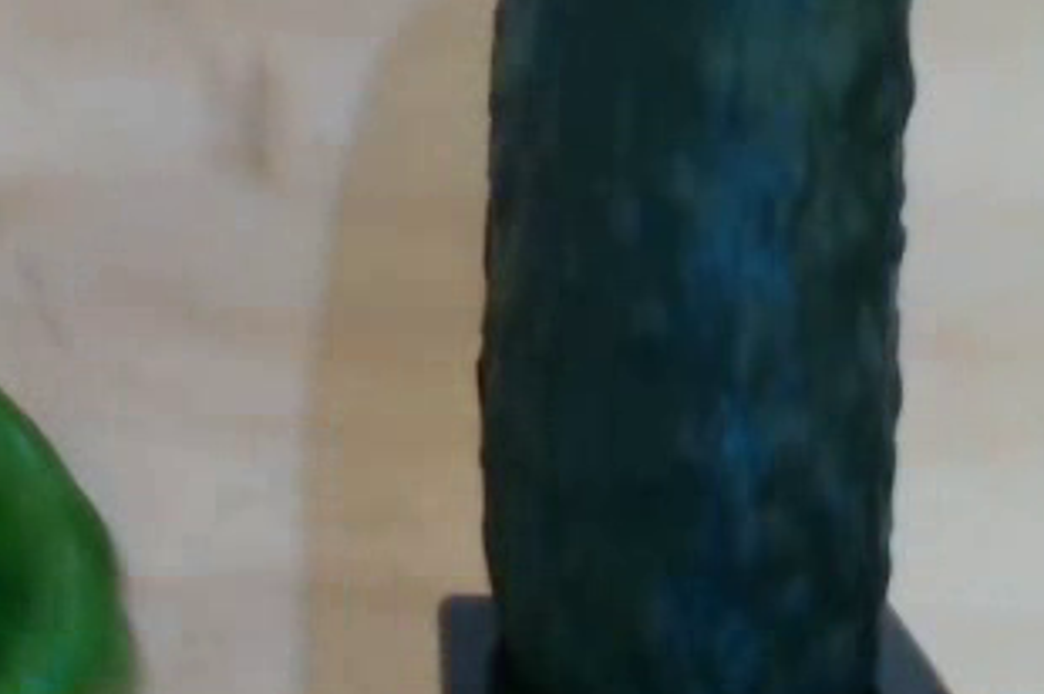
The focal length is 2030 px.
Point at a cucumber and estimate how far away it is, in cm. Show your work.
Position in the image: (688, 392)
Endpoints: (486, 271), (893, 293)
Span in the image = √((893 - 486)² + (293 - 271)²) = 408 px
Actual span ≈ 2.9 cm
Distance from the camera = focal length · actual span / span in the image = 2030 · 2.9 / 408 = 14.4 cm
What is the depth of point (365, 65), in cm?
37.5
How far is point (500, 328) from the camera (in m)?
0.151
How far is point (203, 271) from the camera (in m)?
0.367
